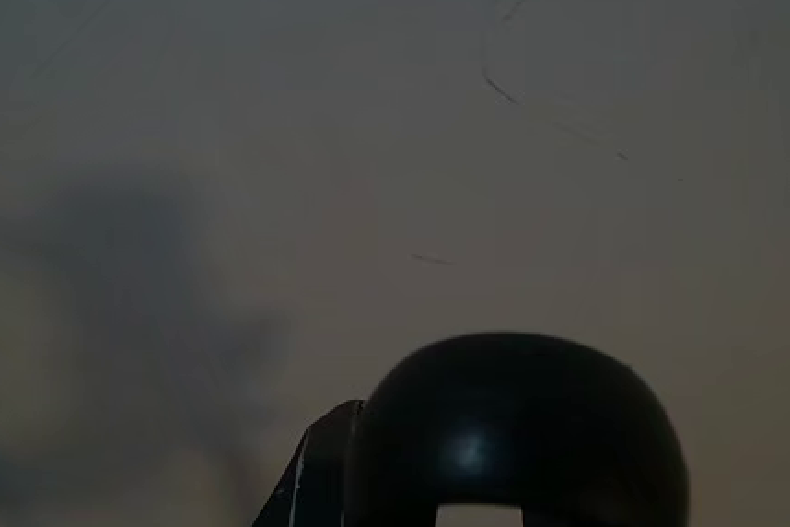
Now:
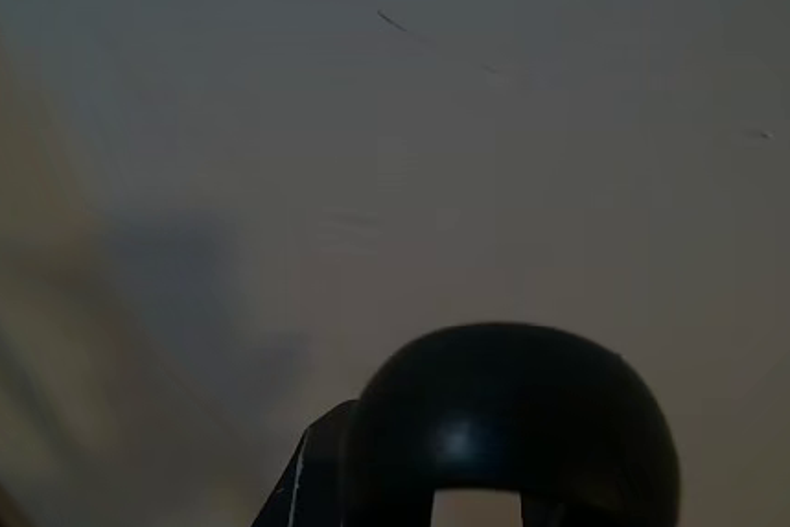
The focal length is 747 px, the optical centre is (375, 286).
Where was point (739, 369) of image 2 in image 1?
[752, 414]
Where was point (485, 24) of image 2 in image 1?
[541, 88]
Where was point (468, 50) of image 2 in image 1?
[522, 110]
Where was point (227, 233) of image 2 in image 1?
[260, 257]
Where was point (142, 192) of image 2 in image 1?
[177, 213]
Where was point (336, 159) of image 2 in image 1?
[378, 198]
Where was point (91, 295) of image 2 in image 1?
[113, 304]
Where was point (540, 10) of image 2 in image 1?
[597, 79]
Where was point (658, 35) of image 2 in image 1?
[710, 112]
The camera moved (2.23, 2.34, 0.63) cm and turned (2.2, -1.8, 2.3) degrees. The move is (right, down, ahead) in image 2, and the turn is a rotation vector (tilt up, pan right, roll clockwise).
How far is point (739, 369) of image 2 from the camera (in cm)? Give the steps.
In image 1: (752, 414)
Lens distortion: small
Without the rotation = (752, 414) rotated by (-2.2, 1.8, -2.3) degrees = (790, 430)
Parallax in y = 430 - 369 = 61 px
Pixels from centre = 430 - 286 = 144 px
Depth = (focal length * move down - pixels from centre * move ahead) / parallax = (747 * 2.34 - 144 * 0.63) / 61 = (1747.98 - 90.72) / 61 = 1657.26 / 61 = 27.2 cm
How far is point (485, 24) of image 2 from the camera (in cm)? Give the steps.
In image 1: (541, 88)
Lens distortion: small
Without the rotation = (541, 88) rotated by (-2.2, 1.8, -2.3) degrees = (557, 110)
Parallax in y = 110 - 24 = 86 px
Pixels from centre = 110 - 286 = -176 px
Depth = (focal length * move down - pixels from centre * move ahead) / parallax = (747 * 2.34 - (-176) * 0.63) / 86 = (1747.98 - (-110.88)) / 86 = 1858.86 / 86 = 21.6 cm
